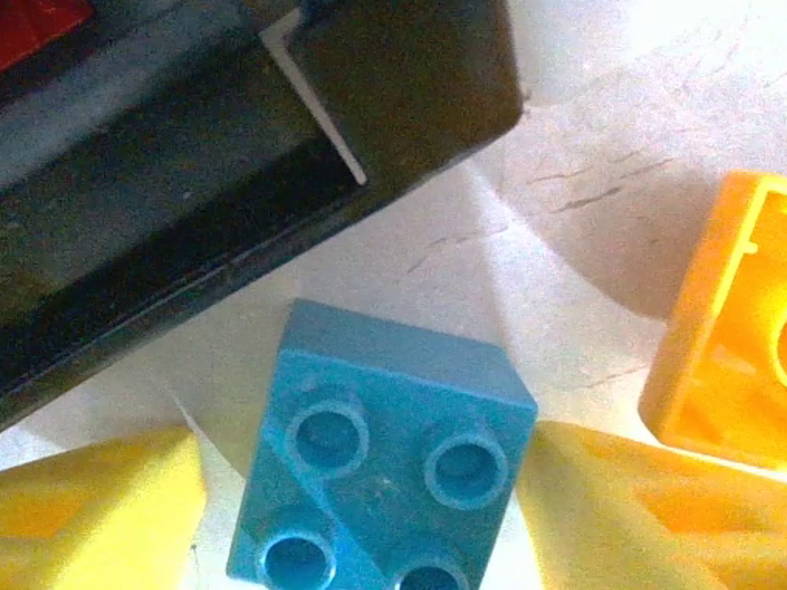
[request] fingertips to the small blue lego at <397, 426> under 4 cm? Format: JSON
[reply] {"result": true}
